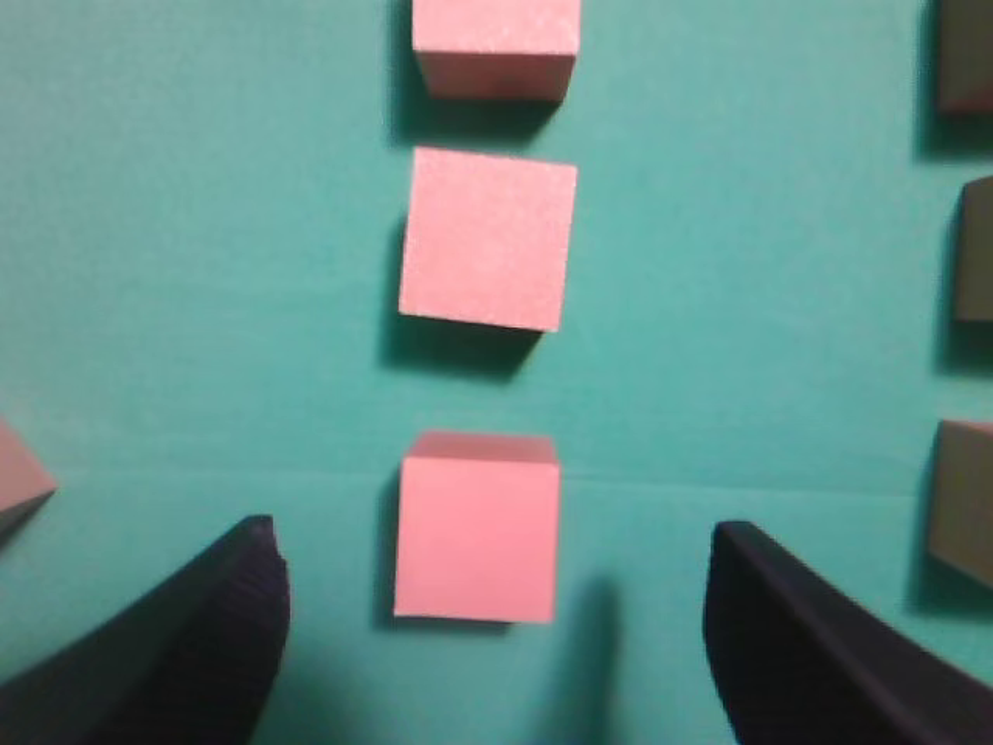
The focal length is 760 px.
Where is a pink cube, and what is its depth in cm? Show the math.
Position in the image: (475, 528)
Edges: (398, 523), (558, 531)
Size in the image = sqrt((558 - 398)**2 + (531 - 523)**2) = 160 px
Physical size ~ 3.0 cm
Distance = focal length * physical size / size in the image = 760 * 3.0 / 160 = 14.2 cm
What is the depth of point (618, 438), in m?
0.172
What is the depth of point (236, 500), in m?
0.174
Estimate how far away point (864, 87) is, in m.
0.167
